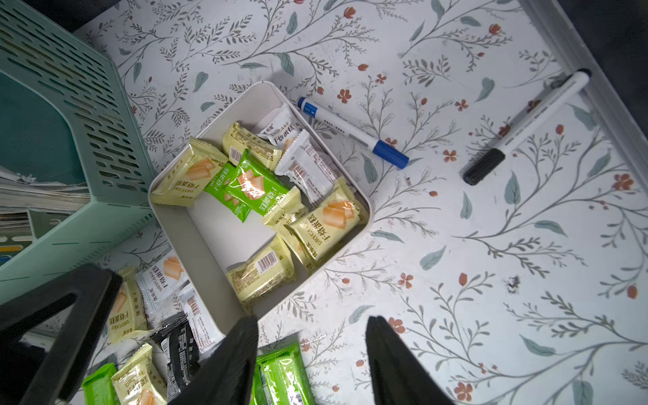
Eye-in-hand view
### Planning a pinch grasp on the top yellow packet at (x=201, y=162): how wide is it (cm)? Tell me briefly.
The estimated width of the top yellow packet at (x=201, y=162) is 4.0 cm.

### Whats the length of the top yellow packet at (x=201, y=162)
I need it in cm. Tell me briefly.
Taking its longest dimension, the top yellow packet at (x=201, y=162) measures about 8.5 cm.

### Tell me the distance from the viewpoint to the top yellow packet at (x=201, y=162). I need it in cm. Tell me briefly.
The distance between the lens and the top yellow packet at (x=201, y=162) is 25.5 cm.

